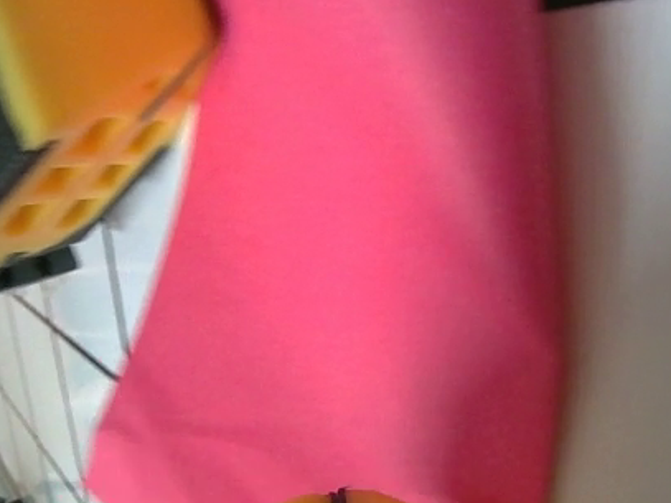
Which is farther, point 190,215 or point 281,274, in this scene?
point 190,215

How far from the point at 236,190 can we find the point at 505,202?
66 mm

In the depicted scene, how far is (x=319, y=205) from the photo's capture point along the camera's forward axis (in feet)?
0.363

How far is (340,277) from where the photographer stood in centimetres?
11.0

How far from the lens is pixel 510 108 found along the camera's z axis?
76 mm

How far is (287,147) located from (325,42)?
2.1 cm

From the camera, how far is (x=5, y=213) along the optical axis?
4.50 inches

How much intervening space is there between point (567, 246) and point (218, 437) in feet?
0.373

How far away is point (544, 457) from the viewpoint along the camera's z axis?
8.3 centimetres

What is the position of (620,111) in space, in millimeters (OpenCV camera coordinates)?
(29, -14, 67)

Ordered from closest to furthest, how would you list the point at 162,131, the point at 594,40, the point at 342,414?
the point at 594,40
the point at 342,414
the point at 162,131

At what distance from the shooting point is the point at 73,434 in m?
0.308

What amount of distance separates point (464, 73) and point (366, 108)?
2.0 cm

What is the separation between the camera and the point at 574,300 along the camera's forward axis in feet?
0.248

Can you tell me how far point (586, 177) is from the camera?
0.071m

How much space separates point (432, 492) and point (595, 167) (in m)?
0.057

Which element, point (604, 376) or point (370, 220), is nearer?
point (604, 376)

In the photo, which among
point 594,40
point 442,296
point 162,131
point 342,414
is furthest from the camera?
point 162,131

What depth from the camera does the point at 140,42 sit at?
4.42 inches

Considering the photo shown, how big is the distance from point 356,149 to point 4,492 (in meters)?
0.666

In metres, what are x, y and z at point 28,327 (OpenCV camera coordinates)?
(-0.162, 0.040, 0.338)

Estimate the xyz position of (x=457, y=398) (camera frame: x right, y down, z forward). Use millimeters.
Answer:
(17, 21, 93)
